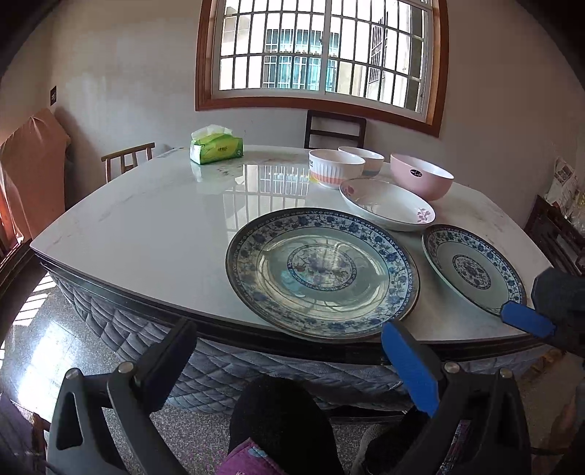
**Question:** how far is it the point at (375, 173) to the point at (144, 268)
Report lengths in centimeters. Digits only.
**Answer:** 54.1

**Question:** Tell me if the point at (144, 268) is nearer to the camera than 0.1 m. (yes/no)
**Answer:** no

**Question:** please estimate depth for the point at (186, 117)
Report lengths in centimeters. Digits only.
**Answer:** 123.4

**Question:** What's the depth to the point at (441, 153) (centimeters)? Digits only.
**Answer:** 119.6

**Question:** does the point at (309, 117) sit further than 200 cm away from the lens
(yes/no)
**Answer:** no

